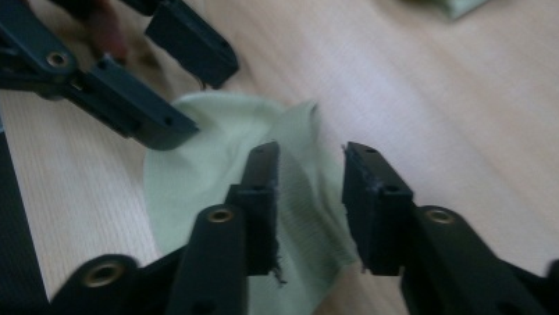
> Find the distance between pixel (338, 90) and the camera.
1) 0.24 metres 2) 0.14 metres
2)
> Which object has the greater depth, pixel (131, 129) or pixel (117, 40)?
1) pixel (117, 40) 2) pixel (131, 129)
1)
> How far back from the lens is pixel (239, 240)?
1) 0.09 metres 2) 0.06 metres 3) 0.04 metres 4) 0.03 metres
2)
